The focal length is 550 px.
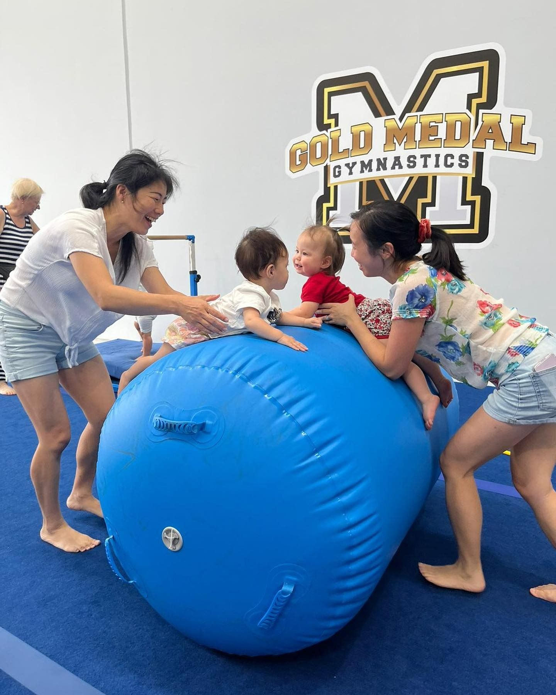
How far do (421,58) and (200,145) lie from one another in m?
2.01

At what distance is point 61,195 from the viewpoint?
5805mm

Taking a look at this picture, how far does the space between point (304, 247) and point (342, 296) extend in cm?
22

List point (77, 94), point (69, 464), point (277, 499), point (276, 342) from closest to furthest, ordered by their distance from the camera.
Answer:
point (277, 499) < point (276, 342) < point (69, 464) < point (77, 94)

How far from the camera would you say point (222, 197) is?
15.9ft

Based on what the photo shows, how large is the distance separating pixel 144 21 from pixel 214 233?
6.47ft

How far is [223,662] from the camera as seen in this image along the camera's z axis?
4.91 feet

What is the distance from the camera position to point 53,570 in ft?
6.36

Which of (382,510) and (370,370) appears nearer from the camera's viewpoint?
(382,510)

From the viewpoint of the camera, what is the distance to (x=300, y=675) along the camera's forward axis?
1.45 m

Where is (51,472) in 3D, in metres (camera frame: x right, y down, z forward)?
(-0.83, 0.46, 2.01)

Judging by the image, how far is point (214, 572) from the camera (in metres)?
1.30

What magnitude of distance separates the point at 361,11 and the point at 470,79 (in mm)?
967

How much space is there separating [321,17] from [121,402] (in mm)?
3775

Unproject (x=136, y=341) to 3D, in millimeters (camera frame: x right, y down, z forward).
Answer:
(-1321, -56, 5121)

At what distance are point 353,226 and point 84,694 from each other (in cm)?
149

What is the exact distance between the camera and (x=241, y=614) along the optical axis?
4.32 feet

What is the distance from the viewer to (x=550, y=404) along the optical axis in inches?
61.9

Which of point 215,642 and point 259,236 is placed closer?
point 215,642

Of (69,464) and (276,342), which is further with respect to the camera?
(69,464)

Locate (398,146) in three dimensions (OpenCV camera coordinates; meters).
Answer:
(0.89, -1.47, 4.02)

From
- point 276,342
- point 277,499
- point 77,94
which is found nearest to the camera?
point 277,499

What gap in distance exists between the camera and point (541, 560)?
1938mm
